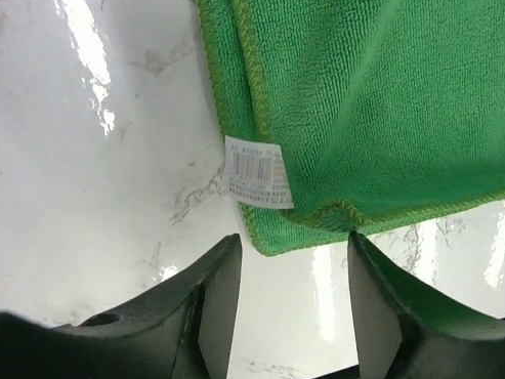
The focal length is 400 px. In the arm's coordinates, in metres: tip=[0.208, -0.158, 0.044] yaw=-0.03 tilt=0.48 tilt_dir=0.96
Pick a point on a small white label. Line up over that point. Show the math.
Small white label: pixel (255, 169)
Spot straight below the gripper: (276, 212)
Gap right in the image ≈ -0.009 m
Gap up in the image ≈ 0.021 m
Image right, in the arm's axes = (cos(yaw), sin(yaw)) = (cos(-0.03), sin(-0.03)) = (1.000, -0.030)
Image up, in the arm's axes = (-sin(yaw), cos(yaw)) = (0.030, 1.000)
Move = gap right × image right + gap up × image up = -0.009 × (1.000, -0.030) + 0.021 × (0.030, 1.000) = (-0.008, 0.021) m
Target = tip + move = (0.208, -0.158) + (-0.008, 0.021) = (0.200, -0.137) m
Distance to move = √((-0.008)² + 0.021²) = 0.022 m
Lined up to begin with (within 0.02 m)? 0.022 ≥ 0.02, so no
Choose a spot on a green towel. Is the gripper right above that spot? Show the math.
Green towel: pixel (426, 82)
Spot straight below the gripper: (276, 212)
Gap right in the image ≈ 0.067 m
Gap up in the image ≈ 0.049 m
Image right, in the arm's axes = (cos(yaw), sin(yaw)) = (cos(-0.03), sin(-0.03)) = (1.000, -0.030)
Image up, in the arm's axes = (-sin(yaw), cos(yaw)) = (0.030, 1.000)
Move = gap right × image right + gap up × image up = 0.067 × (1.000, -0.030) + 0.049 × (0.030, 1.000) = (0.068, 0.047) m
Target = tip + move = (0.208, -0.158) + (0.068, 0.047) = (0.276, -0.111) m
Distance to move = √(0.068² + 0.047²) = 0.083 m
Lined up (within 0.02 m)? 0.083 ≥ 0.02, so no
